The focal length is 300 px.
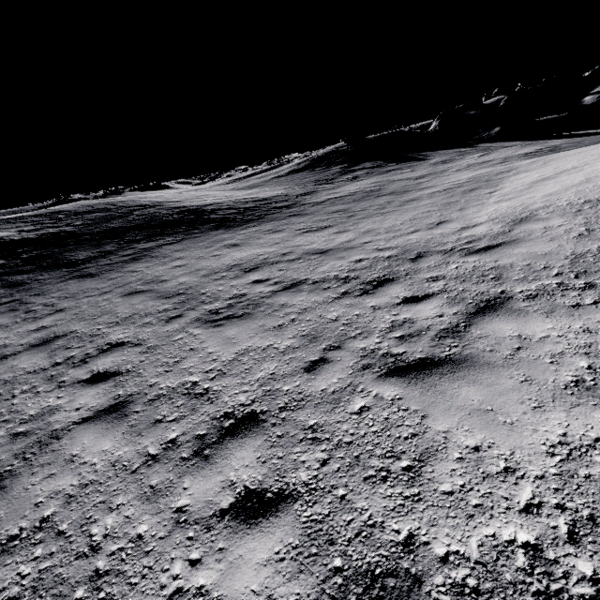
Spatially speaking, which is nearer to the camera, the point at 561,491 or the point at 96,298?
the point at 561,491

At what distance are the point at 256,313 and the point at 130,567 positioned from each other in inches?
170

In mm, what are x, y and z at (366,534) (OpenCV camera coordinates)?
(506, 1798, 2297)

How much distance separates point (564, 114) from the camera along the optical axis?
58.2 metres

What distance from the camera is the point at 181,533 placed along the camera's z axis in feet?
8.77

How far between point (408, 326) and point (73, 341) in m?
7.18

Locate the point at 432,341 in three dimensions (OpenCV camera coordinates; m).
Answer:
(1.86, 0.58, 4.20)

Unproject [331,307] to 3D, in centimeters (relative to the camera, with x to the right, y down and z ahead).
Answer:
(61, 16, 584)

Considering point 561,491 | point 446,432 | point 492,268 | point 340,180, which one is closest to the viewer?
point 561,491

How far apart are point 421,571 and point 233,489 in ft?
5.67

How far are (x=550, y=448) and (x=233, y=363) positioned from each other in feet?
13.0

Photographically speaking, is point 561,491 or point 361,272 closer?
point 561,491

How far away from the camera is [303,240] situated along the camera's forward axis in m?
10.6

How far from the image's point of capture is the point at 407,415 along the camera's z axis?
319cm

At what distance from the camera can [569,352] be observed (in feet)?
11.0

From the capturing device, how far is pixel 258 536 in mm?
2498

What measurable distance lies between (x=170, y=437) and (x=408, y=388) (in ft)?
9.74

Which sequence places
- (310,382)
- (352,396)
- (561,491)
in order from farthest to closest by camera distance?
(310,382)
(352,396)
(561,491)

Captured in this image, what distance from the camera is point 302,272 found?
7969 mm

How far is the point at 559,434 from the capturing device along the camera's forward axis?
8.46 ft

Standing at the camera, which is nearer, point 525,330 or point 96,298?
point 525,330

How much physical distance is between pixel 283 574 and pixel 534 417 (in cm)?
254

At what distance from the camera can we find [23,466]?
3814mm
